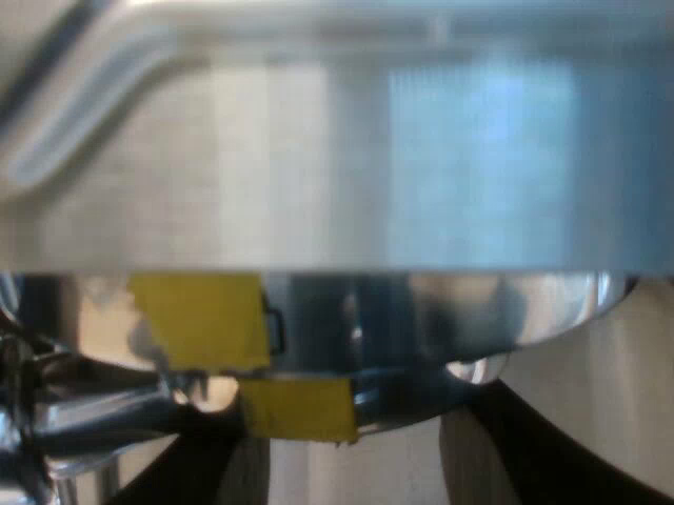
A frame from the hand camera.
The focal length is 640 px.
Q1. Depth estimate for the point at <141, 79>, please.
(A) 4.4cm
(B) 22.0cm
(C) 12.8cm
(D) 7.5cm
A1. D

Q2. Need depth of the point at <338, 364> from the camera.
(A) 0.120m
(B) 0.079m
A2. B

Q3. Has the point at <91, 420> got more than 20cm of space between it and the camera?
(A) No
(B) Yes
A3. A

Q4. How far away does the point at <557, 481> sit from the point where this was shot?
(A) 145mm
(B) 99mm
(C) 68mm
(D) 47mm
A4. C

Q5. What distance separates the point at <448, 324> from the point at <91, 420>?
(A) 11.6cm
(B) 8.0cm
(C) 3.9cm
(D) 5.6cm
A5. D

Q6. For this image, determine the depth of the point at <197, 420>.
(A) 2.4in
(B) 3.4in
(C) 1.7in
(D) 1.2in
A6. B

